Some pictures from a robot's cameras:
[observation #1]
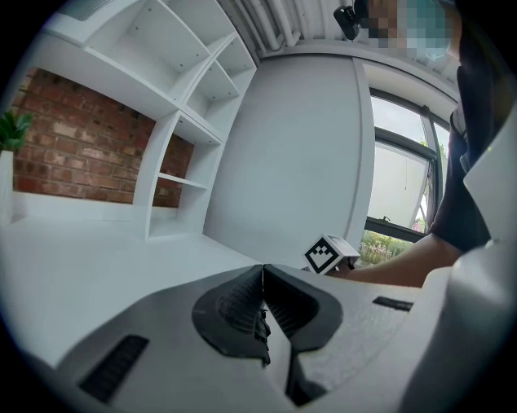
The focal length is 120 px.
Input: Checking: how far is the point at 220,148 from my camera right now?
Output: 60.6 cm or so.
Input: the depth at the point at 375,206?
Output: The depth is 88.5 cm.
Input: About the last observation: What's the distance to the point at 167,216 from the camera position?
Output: Somewhere near 64.7 cm.
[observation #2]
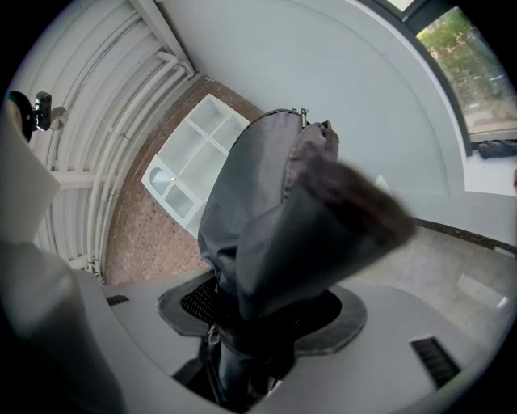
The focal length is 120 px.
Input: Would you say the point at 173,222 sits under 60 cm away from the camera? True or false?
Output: false
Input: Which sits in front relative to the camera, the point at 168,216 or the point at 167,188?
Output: I'd say the point at 167,188.
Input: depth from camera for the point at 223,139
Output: 107.0 cm, roughly.
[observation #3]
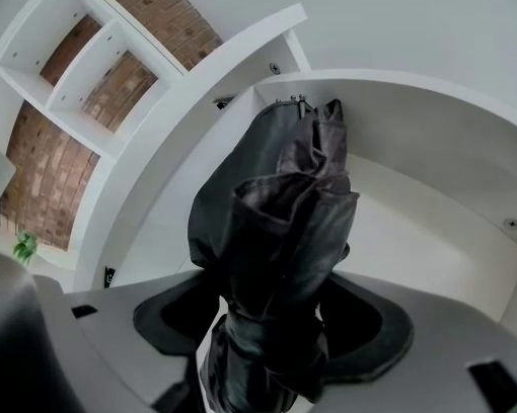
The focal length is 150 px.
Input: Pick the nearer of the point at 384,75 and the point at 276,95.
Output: Looks like the point at 384,75.
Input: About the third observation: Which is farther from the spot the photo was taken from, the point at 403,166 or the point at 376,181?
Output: That would be the point at 376,181.
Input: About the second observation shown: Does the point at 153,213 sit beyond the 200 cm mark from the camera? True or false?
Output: false
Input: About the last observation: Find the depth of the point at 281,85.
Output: The camera is 10.8 cm from the point at 281,85.
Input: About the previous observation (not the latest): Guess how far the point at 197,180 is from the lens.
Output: I'd say 114.3 cm.
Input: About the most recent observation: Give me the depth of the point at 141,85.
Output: About 42.0 cm.
